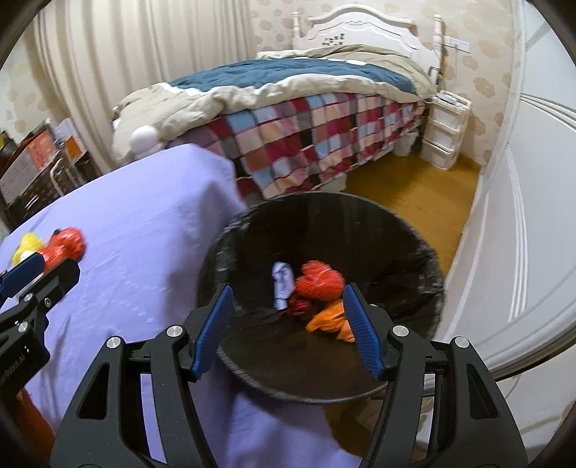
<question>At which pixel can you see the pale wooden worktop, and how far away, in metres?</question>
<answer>This photo doesn't show any pale wooden worktop.</answer>
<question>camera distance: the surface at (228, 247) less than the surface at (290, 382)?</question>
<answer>nope</answer>
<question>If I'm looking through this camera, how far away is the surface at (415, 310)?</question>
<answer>About 0.214m.</answer>
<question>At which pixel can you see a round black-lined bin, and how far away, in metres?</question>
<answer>(396, 230), 0.270m</answer>
